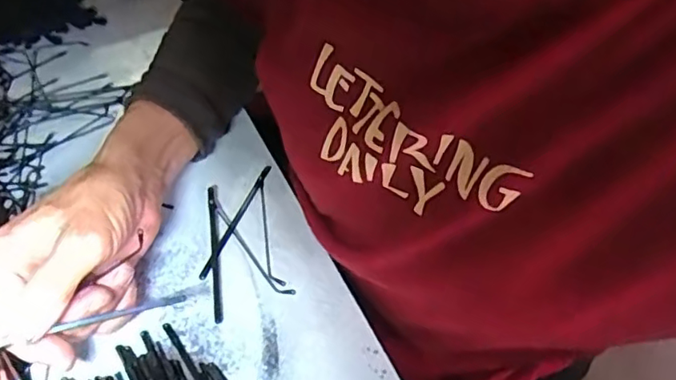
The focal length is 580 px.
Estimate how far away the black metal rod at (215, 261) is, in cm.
38.0
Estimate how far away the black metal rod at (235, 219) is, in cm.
39.8
